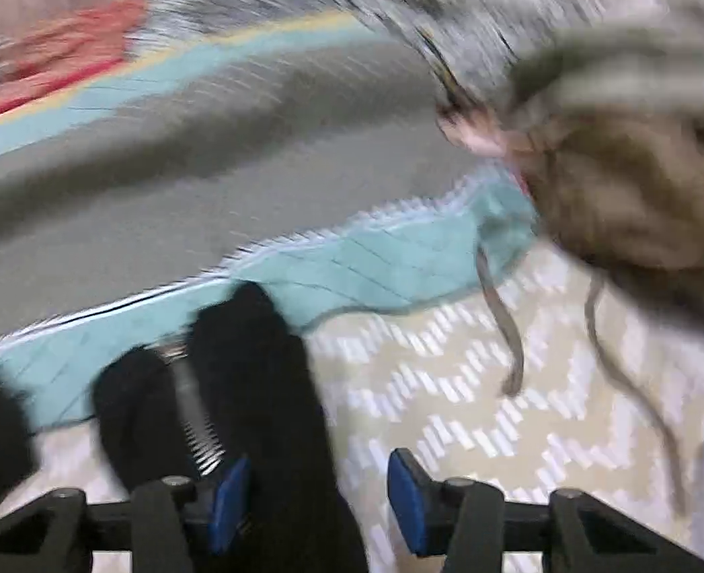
Depth of point <46, 538> from the viewer? 6.3 cm
Depth reading at point <183, 137>? 29.0 cm
What's the additional depth of point <349, 57> compared with point <157, 507>? 24.7 cm
how far is point <482, 521> from point <485, 511> in real life 0.5 cm
Please determine how far apart point <46, 538> and point <157, 507> are. 2.1 cm
